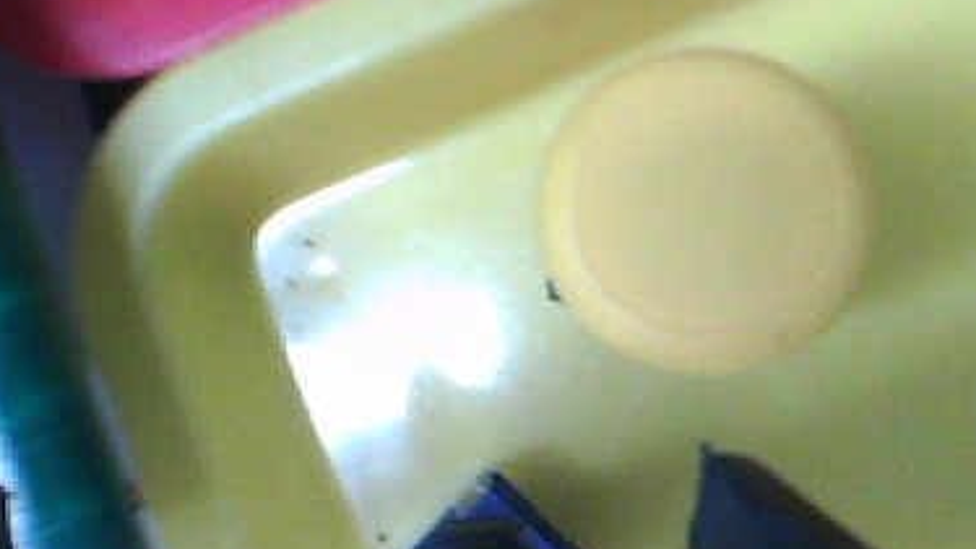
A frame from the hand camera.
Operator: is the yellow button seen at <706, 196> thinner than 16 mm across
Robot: no
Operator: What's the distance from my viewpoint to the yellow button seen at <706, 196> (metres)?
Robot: around 0.151 m
